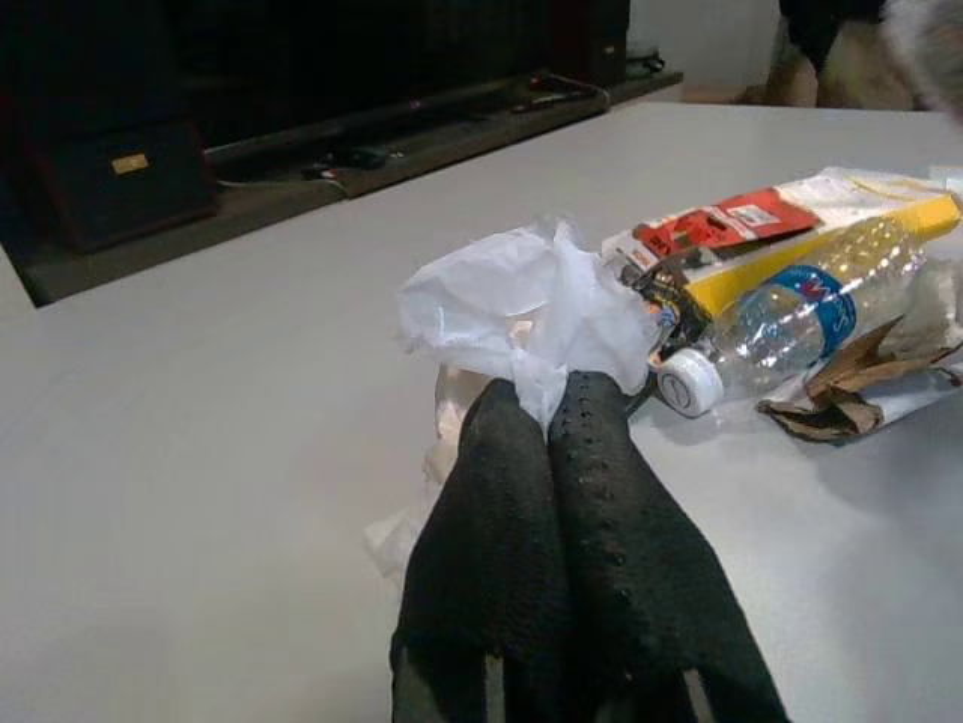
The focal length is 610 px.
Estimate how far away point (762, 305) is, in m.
0.294
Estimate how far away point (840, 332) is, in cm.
27.9
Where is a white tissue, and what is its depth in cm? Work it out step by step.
Pixel: (462, 305)
Edges: (443, 362), (625, 288)
Size in the image = √((625 - 443)² + (362 - 288)²) = 196 px
Physical size ≈ 3.3 cm
Distance = focal length × physical size / size in the image = 610 × 3.3 / 196 = 10.3 cm
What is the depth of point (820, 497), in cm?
24.6
